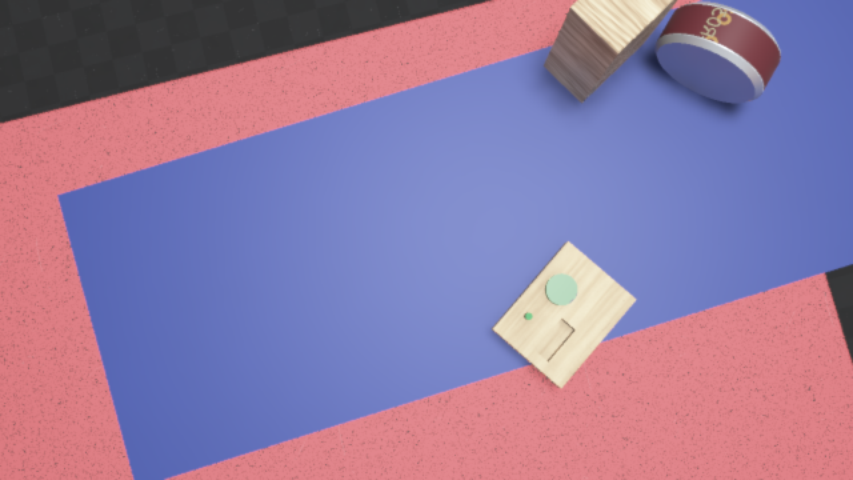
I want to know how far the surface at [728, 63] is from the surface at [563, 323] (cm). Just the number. 22
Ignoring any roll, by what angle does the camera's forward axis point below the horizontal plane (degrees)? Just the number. 85
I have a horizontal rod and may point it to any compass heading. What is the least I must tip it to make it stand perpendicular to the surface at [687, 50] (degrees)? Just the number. 1
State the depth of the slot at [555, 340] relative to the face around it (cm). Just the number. 1
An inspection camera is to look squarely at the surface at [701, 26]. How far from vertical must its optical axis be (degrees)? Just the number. 34
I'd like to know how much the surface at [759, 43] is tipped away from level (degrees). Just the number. 23
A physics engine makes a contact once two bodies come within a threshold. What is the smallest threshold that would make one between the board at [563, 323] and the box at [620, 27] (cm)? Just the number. 11
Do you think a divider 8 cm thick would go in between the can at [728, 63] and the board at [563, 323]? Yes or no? yes
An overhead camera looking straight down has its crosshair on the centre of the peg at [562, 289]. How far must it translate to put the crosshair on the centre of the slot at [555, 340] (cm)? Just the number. 4
